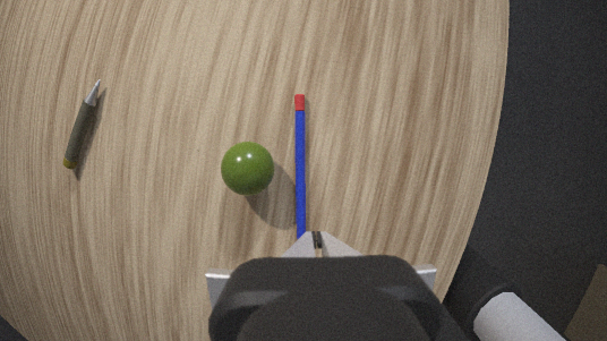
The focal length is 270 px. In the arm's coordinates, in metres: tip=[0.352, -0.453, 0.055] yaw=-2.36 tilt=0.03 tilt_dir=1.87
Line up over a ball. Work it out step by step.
Ball: at (247, 168)
Going straight down, the gripper lands at: (313, 200)
Error right in the picture: about -0.048 m
Error up in the picture: about 0.034 m
Picture right, in the arm's axes = (cos(yaw), sin(yaw)) = (cos(-2.36), sin(-2.36)) = (-0.710, -0.704)
Picture up, in the arm's axes = (-sin(yaw), cos(yaw)) = (0.704, -0.710)
Move = error right * picture right + error up * picture up = -0.048 * (-0.710, -0.704) + 0.034 * (0.704, -0.710) = (0.058, 0.010) m
Goal = tip + move = (0.352, -0.453) + (0.058, 0.010) = (0.410, -0.443) m
Length of the move = sqrt(0.058^2 + 0.010^2) = 0.059 m
Lined up already (within 0.02 m)? 0.059 >= 0.02, so no
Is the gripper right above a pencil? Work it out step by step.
Pencil: at (300, 163)
Going straight down, the gripper lands at: (313, 200)
Error right in the picture: about -0.011 m
Error up in the picture: about 0.033 m
Picture right, in the arm's axes = (cos(yaw), sin(yaw)) = (cos(-2.36), sin(-2.36)) = (-0.710, -0.704)
Picture up, in the arm's axes = (-sin(yaw), cos(yaw)) = (0.704, -0.710)
Move = error right * picture right + error up * picture up = -0.011 * (-0.710, -0.704) + 0.033 * (0.704, -0.710) = (0.031, -0.016) m
Goal = tip + move = (0.352, -0.453) + (0.031, -0.016) = (0.383, -0.469) m
Length of the move = sqrt(0.031^2 + (-0.016)^2) = 0.035 m
Lined up (within 0.02 m)? 0.035 >= 0.02, so no
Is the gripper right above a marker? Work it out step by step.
Marker: at (80, 127)
Going straight down, the gripper lands at: (313, 200)
Error right in the picture: about -0.239 m
Error up in the picture: about 0.074 m
Picture right, in the arm's axes = (cos(yaw), sin(yaw)) = (cos(-2.36), sin(-2.36)) = (-0.710, -0.704)
Picture up, in the arm's axes = (-sin(yaw), cos(yaw)) = (0.704, -0.710)
Move = error right * picture right + error up * picture up = -0.239 * (-0.710, -0.704) + 0.074 * (0.704, -0.710) = (0.222, 0.116) m
Goal = tip + move = (0.352, -0.453) + (0.222, 0.116) = (0.574, -0.337) m
Length of the move = sqrt(0.222^2 + 0.116^2) = 0.250 m
Lined up (within 0.02 m)? 0.250 >= 0.02, so no
